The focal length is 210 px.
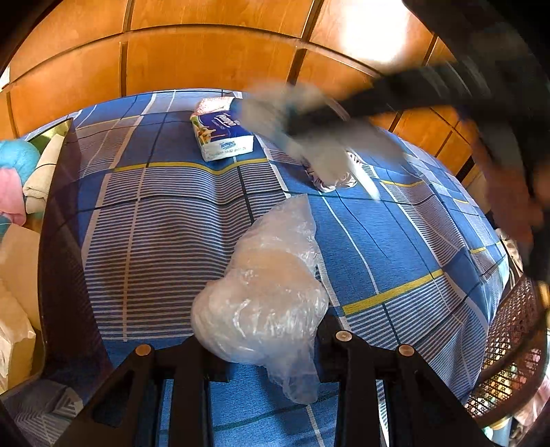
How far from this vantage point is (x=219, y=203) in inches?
6.46

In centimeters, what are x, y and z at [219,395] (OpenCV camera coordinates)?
(-2.7, 7.8, 8.2)

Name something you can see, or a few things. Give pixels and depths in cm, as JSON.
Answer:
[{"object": "plastic bag", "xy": [265, 296], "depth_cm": 7.7}]

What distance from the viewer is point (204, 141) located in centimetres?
17.9

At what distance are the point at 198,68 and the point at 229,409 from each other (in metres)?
0.512

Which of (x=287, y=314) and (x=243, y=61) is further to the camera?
(x=243, y=61)

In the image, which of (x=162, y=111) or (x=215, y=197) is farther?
(x=162, y=111)

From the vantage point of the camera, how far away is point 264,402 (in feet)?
0.280

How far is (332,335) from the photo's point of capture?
80 mm

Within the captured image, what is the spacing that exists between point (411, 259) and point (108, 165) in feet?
1.049

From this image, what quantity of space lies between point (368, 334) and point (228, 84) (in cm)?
49.2

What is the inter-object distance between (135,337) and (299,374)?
85 millimetres

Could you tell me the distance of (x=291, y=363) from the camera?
0.076 metres

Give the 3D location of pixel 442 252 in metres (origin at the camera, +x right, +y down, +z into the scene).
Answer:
(0.212, 0.015, 0.202)

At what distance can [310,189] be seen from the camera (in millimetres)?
199

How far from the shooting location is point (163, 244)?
124 millimetres

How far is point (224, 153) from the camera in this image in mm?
196

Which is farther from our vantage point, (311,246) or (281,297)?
(311,246)
